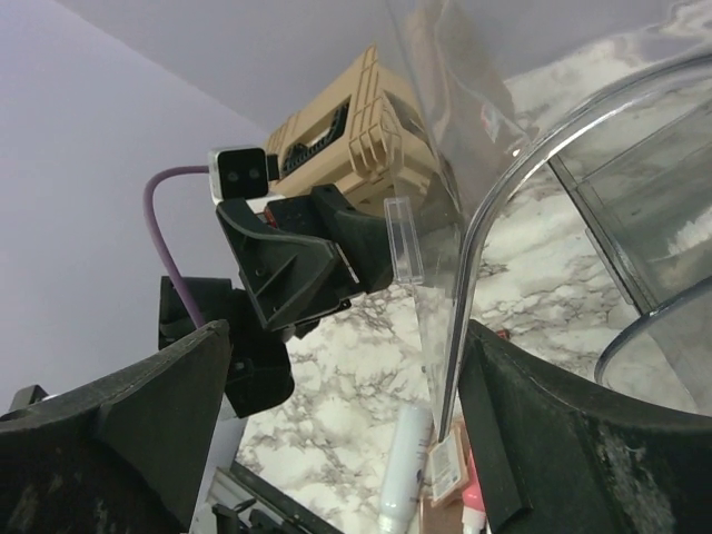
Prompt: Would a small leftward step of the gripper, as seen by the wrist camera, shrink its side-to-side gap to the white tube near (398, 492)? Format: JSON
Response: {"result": "no"}

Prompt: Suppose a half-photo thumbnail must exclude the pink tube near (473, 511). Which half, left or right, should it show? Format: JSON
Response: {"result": "left"}

